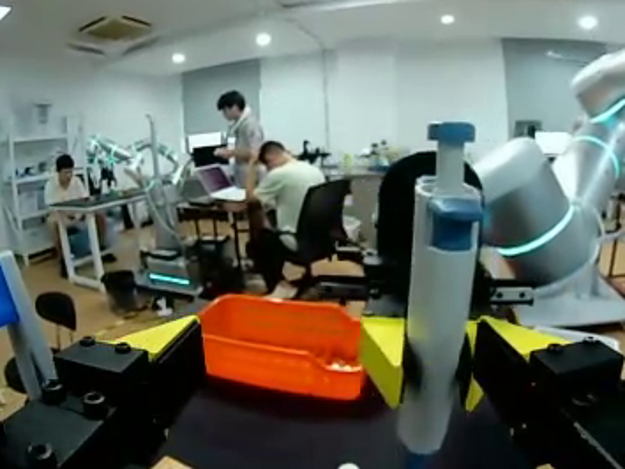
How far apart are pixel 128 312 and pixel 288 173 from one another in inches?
61.91

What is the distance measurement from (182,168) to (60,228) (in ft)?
4.356

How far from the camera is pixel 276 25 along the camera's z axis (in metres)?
3.885

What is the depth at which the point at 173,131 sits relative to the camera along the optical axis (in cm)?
611.5

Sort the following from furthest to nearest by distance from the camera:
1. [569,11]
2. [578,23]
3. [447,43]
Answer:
[447,43] → [578,23] → [569,11]

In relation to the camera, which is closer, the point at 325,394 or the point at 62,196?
the point at 325,394

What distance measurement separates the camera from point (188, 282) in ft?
8.660

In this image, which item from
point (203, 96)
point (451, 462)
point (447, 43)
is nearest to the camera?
point (451, 462)

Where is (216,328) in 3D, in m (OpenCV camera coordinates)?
(-0.173, 0.173, 0.651)

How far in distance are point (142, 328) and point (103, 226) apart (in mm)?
2057

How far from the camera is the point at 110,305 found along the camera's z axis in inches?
99.10

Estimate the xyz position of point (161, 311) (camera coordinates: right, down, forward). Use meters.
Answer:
(-1.077, 0.572, 2.508)

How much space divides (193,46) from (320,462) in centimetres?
510.7

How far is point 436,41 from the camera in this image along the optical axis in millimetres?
4561

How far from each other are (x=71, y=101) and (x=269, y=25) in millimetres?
2900

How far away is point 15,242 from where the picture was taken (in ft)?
11.710

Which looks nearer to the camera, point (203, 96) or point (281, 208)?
point (281, 208)

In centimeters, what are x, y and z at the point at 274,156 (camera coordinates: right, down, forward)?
(-24.7, -50.3, 237.8)

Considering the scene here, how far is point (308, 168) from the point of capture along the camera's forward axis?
2.374 metres

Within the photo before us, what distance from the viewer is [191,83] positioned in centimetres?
593.1

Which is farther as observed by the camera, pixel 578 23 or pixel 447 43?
pixel 447 43

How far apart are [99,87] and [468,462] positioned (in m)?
5.833

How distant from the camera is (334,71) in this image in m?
5.152
